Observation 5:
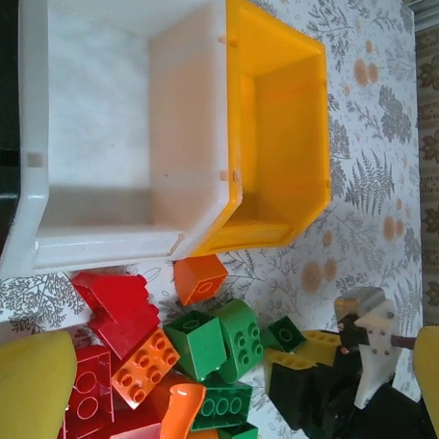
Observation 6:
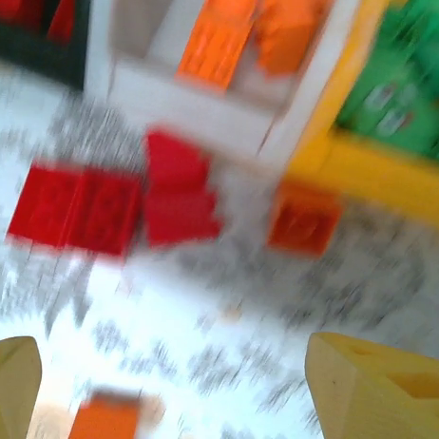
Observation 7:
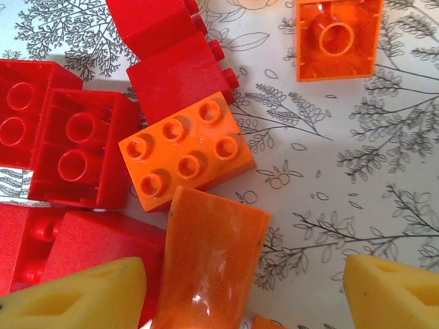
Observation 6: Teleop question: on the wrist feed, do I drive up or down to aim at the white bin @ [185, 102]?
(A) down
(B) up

B

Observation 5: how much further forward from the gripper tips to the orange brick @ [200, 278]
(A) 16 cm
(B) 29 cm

A

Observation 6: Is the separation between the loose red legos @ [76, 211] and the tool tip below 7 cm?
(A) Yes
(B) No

B

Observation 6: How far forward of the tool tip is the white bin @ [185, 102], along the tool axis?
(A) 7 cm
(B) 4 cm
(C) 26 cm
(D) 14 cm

D

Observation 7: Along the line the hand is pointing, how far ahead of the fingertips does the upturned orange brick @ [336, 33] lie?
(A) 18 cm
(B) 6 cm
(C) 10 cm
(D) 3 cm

B

